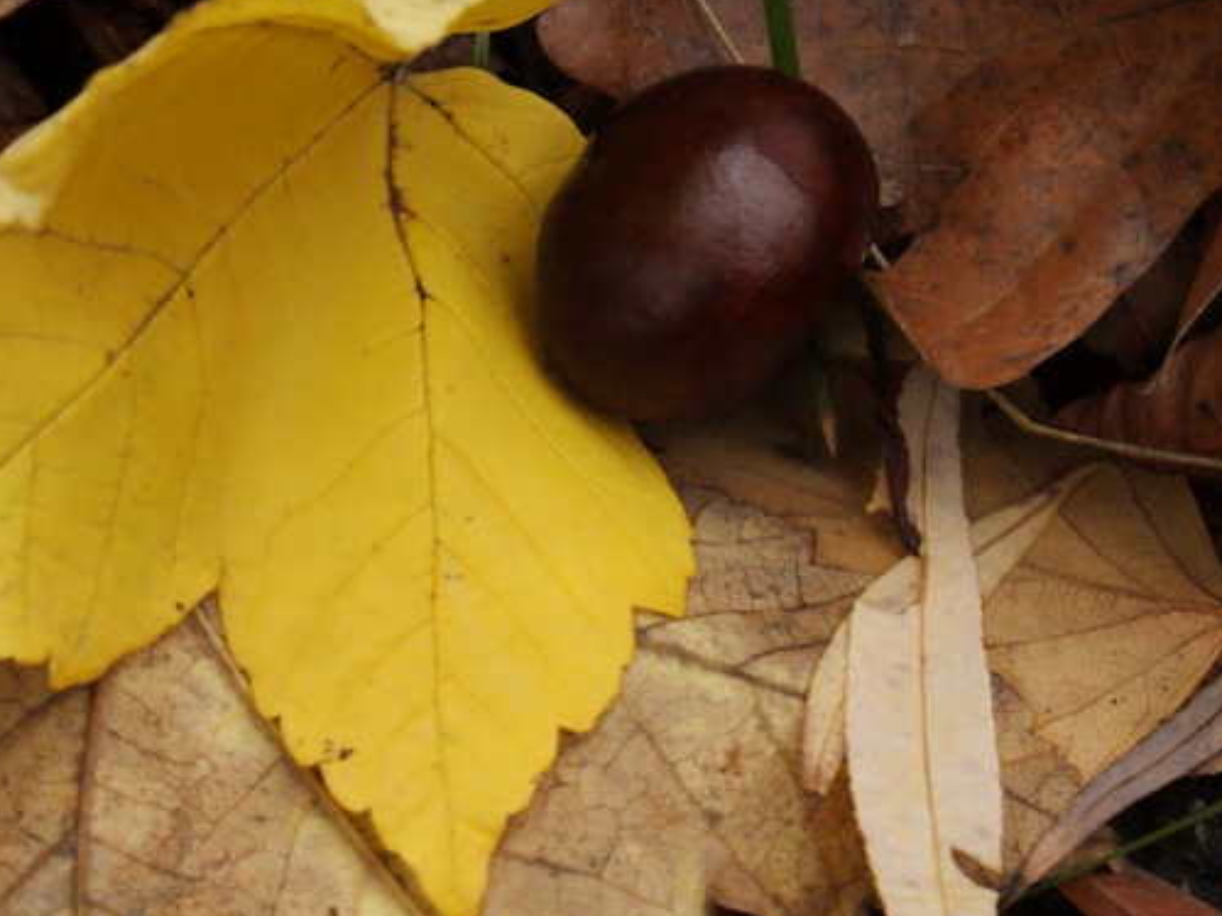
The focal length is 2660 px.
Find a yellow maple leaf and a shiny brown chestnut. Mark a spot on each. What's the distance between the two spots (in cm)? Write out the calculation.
Yellow maple leaf: pixel (265, 405), depth ~ 21.2 cm
Shiny brown chestnut: pixel (701, 241), depth ~ 21.1 cm
Difference in the image plane ~ 3.7 cm
Depth difference = 21.2 - 21.1 = 0.1 cm
Straight-line distance = sqrt(difference in the image plane**2 + depth difference**2) = sqrt(3.7**2 + 0.1**2) = 3.7 cm
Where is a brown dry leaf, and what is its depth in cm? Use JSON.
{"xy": [1034, 8], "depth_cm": 23.0}
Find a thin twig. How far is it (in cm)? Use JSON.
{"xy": [1203, 461], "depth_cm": 22.6}
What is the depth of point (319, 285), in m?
0.214
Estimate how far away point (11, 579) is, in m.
0.199
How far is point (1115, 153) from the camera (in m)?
0.225
